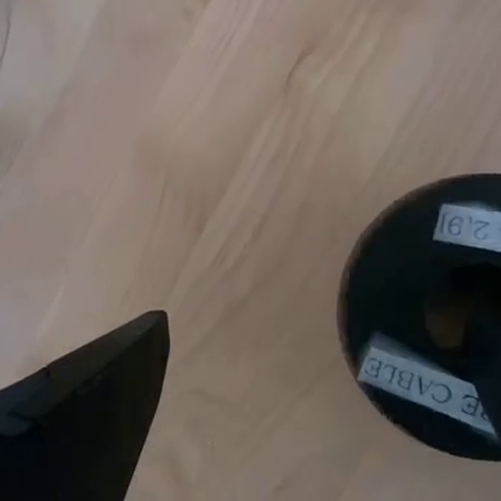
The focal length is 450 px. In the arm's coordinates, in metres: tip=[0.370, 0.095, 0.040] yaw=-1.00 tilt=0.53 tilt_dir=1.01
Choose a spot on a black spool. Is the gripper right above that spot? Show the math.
Black spool: pixel (390, 290)
Where the gripper would land: (334, 328)
Gap right in the picture ≈ 0.018 m
Gap up in the picture ≈ 0.011 m
Picture right, in the arm's axes = (cos(yaw), sin(yaw)) = (cos(-1.00), sin(-1.00)) = (0.540, -0.841)
Picture up, in the arm's axes = (-sin(yaw), cos(yaw)) = (0.841, 0.540)
Move = gap right · picture right + gap up · picture up = 0.018 · (0.540, -0.841) + 0.011 · (0.841, 0.540) = (0.019, -0.009) m
Target = tip + move = (0.370, 0.095) + (0.019, -0.009) = (0.389, 0.086) m
Length of the move = √(0.019² + (-0.009)²) = 0.021 m
Lined up (within 0.02 m)? 0.021 ≥ 0.02, so no
